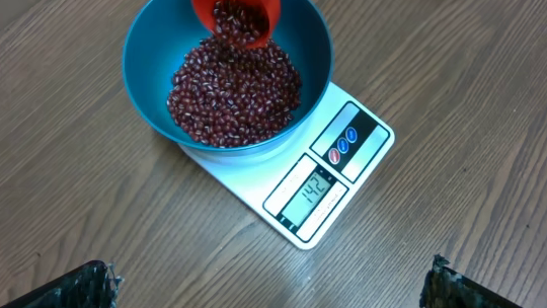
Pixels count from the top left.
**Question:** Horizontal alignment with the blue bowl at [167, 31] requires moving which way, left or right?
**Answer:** Left.

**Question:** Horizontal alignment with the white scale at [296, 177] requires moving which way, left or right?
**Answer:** Right.

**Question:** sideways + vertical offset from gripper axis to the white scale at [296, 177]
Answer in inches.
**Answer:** Right: 0.9 in and down: 3.0 in.

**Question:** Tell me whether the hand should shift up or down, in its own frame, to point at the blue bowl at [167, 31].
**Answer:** Up.

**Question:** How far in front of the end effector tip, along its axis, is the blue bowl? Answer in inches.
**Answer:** 9.8 in.

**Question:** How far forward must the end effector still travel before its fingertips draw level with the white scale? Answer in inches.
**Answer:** 8.0 in.

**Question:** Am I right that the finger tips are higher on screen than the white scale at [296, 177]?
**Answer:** No.

